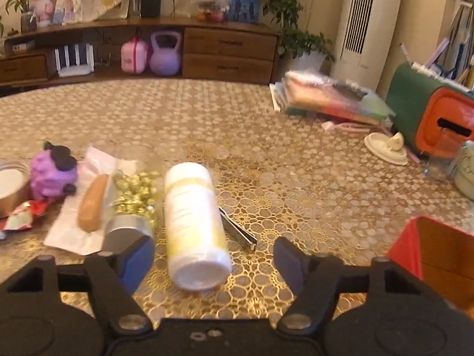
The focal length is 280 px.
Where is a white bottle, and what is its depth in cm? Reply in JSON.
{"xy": [200, 264], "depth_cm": 17.8}
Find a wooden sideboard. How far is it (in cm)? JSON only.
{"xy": [237, 52], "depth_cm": 141.3}
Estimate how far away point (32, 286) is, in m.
0.07
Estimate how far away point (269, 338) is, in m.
0.05
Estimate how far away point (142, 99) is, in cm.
46.9
